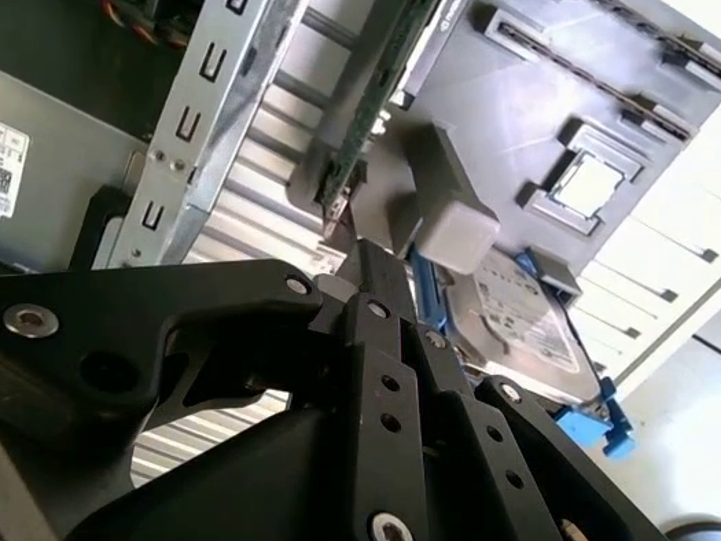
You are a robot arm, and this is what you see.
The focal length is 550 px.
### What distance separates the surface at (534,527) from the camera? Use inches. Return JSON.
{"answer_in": 2.8}

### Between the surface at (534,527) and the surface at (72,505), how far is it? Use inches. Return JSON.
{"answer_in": 2.3}

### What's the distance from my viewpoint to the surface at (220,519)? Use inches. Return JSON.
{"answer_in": 2.4}

